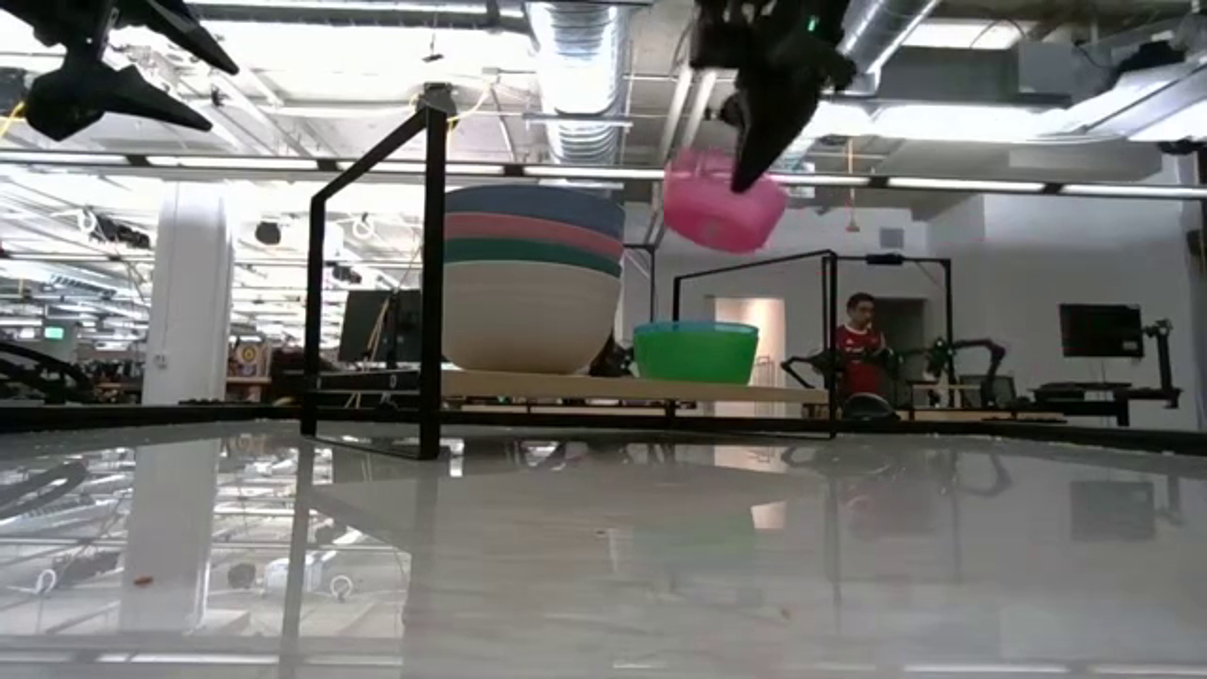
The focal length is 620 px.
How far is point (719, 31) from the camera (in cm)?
46.7
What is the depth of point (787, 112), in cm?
48.2
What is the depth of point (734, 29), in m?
0.462
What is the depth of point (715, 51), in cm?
48.2
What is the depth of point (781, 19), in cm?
48.1
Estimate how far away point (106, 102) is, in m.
0.449
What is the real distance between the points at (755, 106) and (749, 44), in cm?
4.8
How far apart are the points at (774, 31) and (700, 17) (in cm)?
5.8
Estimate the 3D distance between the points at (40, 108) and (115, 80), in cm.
5.3
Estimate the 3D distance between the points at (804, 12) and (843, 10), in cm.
3.6
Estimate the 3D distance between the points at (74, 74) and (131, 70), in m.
0.041
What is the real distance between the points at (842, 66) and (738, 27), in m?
0.089
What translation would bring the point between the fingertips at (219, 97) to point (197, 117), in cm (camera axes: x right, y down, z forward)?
-2.1, 1.4, 0.6
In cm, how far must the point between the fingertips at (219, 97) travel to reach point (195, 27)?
4.9
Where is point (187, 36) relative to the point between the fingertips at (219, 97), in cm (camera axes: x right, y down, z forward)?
0.4, -2.6, -4.2
